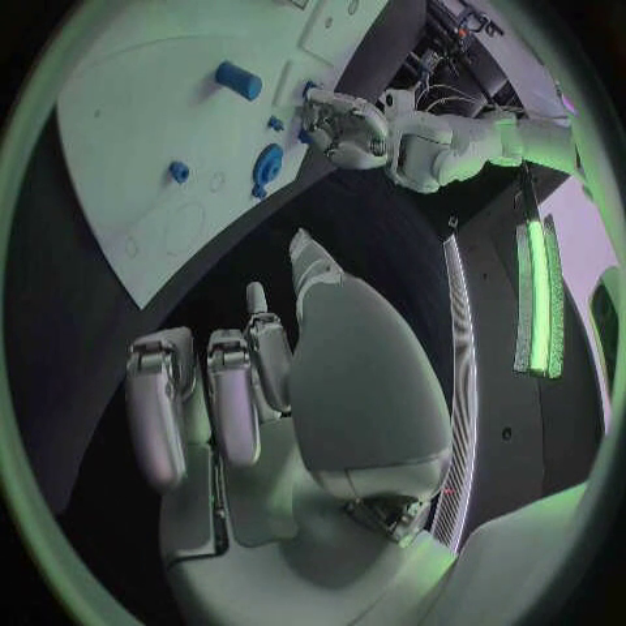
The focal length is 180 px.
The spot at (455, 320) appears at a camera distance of 136.5 centimetres.
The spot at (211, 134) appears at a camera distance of 12.4 centimetres.
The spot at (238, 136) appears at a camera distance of 15.5 centimetres.
